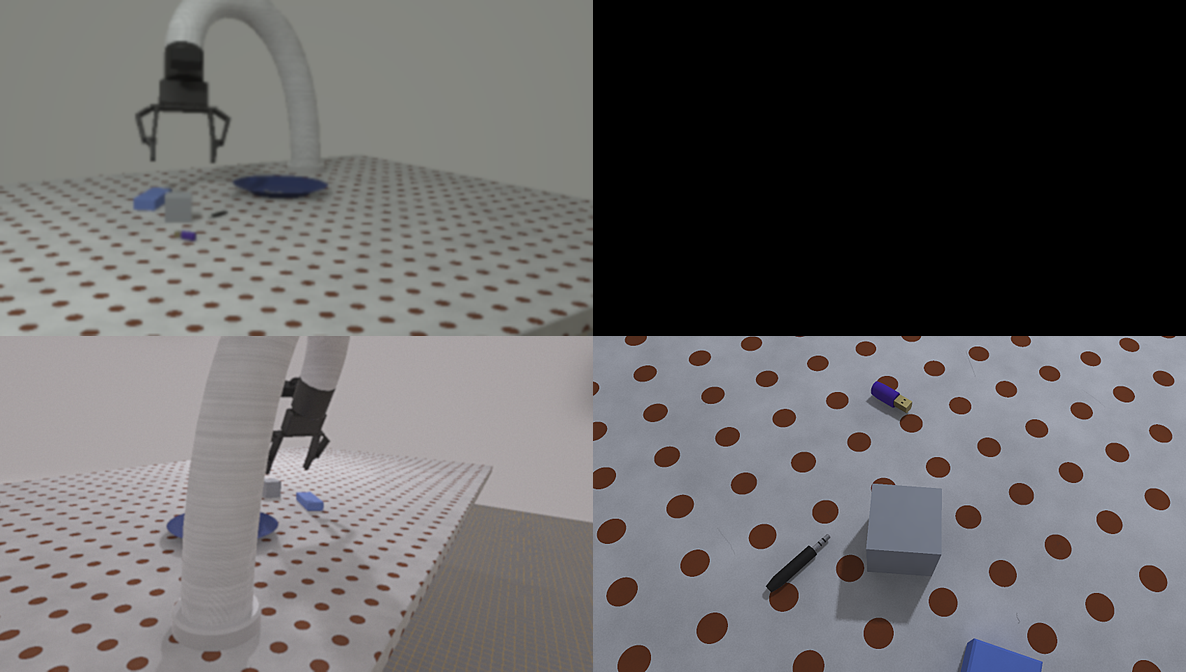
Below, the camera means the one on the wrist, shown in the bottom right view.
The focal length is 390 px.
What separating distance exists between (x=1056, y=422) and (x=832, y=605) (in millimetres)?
220

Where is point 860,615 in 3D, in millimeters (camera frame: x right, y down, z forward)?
(-18, 67, 239)

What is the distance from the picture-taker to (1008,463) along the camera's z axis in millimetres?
291

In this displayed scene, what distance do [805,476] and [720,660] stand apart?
0.418 ft

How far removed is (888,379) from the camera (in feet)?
1.07

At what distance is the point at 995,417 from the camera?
311 millimetres

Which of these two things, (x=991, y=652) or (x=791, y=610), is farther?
(x=791, y=610)

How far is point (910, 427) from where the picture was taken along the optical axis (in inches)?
11.97

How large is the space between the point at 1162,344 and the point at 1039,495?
209mm

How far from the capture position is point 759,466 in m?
0.28

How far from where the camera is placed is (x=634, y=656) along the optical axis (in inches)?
8.81

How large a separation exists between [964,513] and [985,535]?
0.02 meters

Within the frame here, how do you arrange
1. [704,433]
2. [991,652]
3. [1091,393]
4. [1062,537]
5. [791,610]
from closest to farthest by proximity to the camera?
[991,652]
[791,610]
[1062,537]
[704,433]
[1091,393]

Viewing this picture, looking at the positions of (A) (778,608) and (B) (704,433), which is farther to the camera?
(B) (704,433)

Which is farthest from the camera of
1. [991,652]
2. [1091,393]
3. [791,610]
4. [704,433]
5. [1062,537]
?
[1091,393]

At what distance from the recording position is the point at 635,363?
324 millimetres

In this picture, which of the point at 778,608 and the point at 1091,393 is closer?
the point at 778,608

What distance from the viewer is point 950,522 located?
0.880 feet

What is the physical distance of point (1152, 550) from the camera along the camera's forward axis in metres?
0.26

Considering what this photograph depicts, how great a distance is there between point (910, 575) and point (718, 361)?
23.7 centimetres

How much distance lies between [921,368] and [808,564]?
0.19 metres

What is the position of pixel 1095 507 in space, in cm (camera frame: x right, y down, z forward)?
(14.5, 0.2, 27.8)

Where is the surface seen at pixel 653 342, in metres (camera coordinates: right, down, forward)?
(-0.200, -0.136, 0.335)
